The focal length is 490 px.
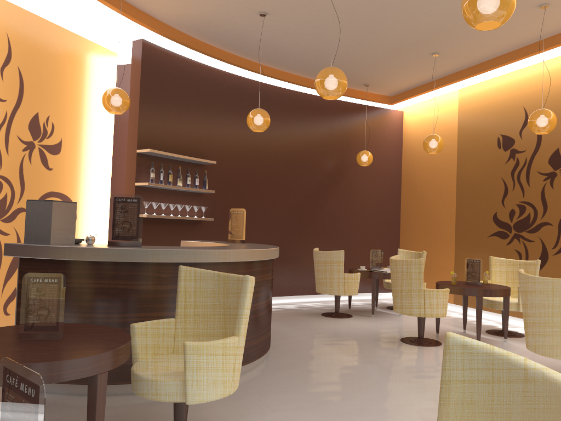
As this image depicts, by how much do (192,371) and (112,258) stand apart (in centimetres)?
139

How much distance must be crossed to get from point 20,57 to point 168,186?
7.66ft

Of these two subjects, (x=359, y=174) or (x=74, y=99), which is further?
(x=359, y=174)

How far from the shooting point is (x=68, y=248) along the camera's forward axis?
3556mm

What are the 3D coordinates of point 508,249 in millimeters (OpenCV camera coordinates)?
(3504, 603, 7479)

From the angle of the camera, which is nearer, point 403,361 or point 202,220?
point 403,361

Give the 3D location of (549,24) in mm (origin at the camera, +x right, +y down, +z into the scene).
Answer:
(3397, -2351, 6142)

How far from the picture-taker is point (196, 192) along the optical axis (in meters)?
7.34

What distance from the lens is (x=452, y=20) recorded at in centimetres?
614

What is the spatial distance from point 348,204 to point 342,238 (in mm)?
659

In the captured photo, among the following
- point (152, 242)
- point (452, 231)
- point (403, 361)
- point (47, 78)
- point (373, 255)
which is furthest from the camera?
point (452, 231)

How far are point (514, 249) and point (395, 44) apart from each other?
11.6 ft

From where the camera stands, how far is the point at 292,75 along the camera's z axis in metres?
8.48

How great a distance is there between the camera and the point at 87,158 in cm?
674

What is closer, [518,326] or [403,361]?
[403,361]

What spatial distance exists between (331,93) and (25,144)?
3851 millimetres

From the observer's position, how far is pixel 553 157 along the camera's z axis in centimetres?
686

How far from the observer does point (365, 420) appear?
3.33 metres

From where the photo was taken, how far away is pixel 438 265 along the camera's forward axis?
8835 mm

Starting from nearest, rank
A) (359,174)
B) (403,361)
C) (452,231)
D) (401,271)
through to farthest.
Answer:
(403,361), (401,271), (452,231), (359,174)

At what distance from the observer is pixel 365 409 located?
3539 millimetres

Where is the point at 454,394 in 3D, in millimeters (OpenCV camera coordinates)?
(462, 488, 1287)

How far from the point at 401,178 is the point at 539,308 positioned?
20.3 feet
